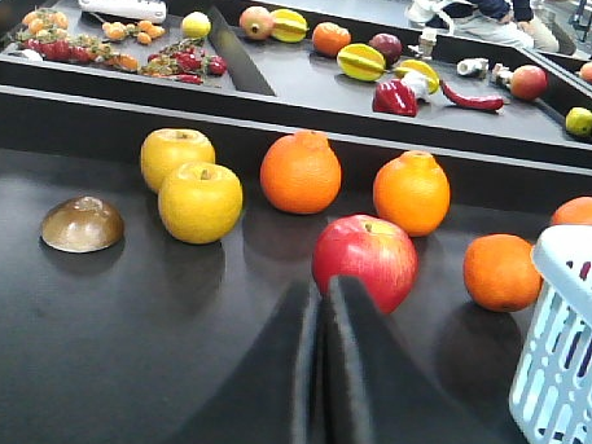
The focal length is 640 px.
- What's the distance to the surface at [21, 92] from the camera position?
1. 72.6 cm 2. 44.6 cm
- 1
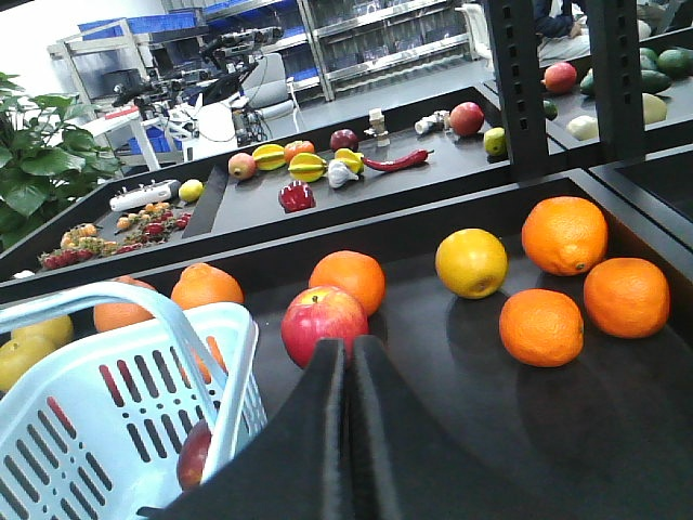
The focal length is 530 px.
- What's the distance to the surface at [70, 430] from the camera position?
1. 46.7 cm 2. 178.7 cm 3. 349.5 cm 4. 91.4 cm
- 1
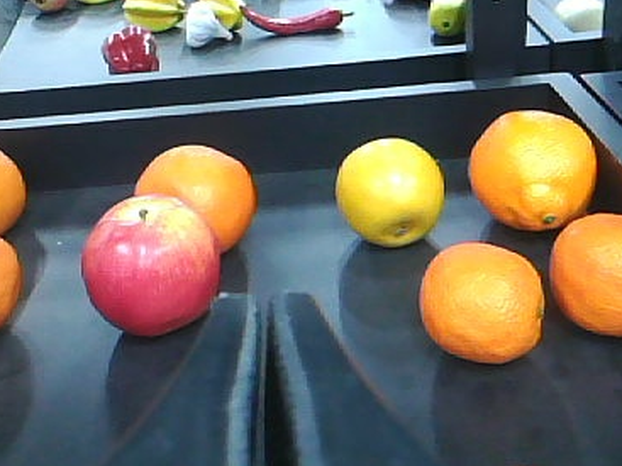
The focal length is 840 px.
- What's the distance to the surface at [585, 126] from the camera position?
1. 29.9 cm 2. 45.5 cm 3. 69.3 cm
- 3
